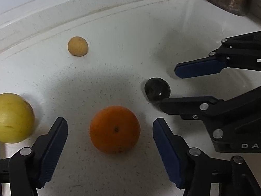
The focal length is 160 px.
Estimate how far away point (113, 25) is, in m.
0.28
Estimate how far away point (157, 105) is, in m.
0.17
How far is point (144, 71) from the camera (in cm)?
19.9
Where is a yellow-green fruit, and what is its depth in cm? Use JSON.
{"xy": [10, 121], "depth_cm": 11.3}
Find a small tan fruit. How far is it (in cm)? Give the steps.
Location: (77, 46)
Opposite edges: (67, 46), (88, 46)
Apparent size = 88 - 67 = 21 px
Physical size ≈ 2.9 cm
Distance from the camera = focal length * physical size / apparent size = 160 * 2.9 / 21 = 22.1 cm
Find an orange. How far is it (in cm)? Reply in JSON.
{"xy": [115, 130], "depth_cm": 11.4}
